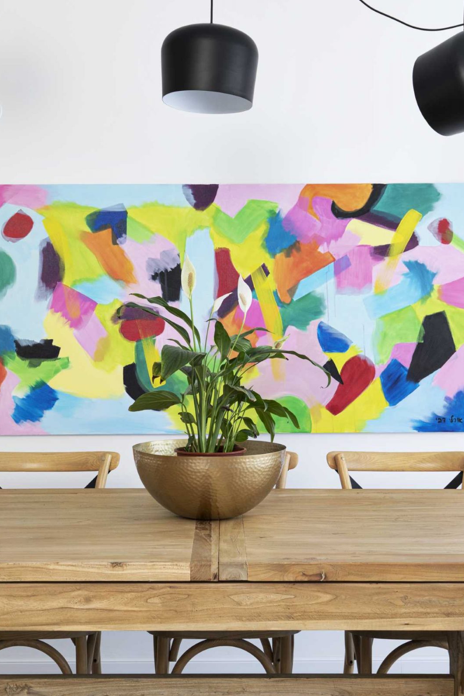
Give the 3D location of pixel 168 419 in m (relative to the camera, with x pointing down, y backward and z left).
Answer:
(0.30, -3.43, 0.26)

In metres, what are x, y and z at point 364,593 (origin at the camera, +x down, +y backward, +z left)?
(0.51, -1.73, -0.28)

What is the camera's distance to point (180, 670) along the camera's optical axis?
2504mm

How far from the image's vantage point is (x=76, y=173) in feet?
11.3

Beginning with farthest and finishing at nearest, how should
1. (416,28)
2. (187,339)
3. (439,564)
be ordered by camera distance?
(416,28), (187,339), (439,564)

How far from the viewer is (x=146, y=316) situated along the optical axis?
342 centimetres

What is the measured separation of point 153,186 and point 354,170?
0.85m

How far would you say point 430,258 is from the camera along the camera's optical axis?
3448 millimetres

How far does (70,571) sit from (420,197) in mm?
2323

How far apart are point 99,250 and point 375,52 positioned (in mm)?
1437

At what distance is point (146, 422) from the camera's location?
3440 millimetres

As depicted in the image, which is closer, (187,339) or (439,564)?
(439,564)

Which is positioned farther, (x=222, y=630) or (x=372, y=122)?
(x=372, y=122)

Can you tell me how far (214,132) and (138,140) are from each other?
1.05 ft

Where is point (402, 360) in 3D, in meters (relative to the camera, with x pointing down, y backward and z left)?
(0.05, -3.45, -0.71)

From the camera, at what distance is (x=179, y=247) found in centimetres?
342

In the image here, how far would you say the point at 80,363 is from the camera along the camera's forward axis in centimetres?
342

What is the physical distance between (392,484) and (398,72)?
5.73 feet

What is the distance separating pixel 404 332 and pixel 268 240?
687 millimetres

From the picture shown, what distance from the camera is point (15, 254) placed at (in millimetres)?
3407

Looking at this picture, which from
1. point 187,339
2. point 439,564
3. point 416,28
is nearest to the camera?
point 439,564

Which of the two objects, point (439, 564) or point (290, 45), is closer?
point (439, 564)

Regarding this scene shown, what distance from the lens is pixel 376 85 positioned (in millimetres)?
3466
